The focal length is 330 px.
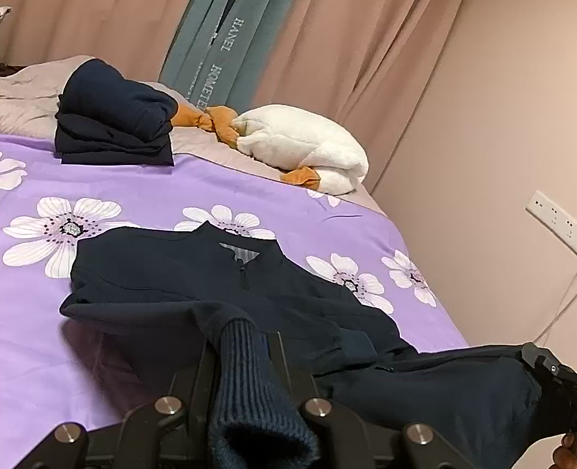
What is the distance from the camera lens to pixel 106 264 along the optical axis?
41.6 cm

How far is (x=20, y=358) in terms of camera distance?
251 millimetres

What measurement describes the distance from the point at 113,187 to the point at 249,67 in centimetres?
101.5

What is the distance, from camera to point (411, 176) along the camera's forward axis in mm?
1628

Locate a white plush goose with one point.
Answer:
(301,144)

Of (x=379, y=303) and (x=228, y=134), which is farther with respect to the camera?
(x=228, y=134)

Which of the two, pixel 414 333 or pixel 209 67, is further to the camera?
pixel 209 67

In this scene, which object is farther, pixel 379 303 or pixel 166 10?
pixel 166 10

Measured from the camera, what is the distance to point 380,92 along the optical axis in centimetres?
157.2

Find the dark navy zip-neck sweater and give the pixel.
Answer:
(194, 279)

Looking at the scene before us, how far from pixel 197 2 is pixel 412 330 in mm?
1434

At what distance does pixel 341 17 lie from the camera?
4.333ft

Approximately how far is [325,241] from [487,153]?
92.6cm

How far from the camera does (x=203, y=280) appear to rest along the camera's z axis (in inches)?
19.46

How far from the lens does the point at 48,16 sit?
3.053 ft

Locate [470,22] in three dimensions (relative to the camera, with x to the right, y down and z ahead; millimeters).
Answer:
(1038, -1172, 1351)

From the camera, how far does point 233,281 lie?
1.778 feet

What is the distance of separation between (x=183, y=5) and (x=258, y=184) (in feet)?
3.093

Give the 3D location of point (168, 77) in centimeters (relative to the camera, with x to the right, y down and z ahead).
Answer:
(-51.5, -71.4, 130.1)
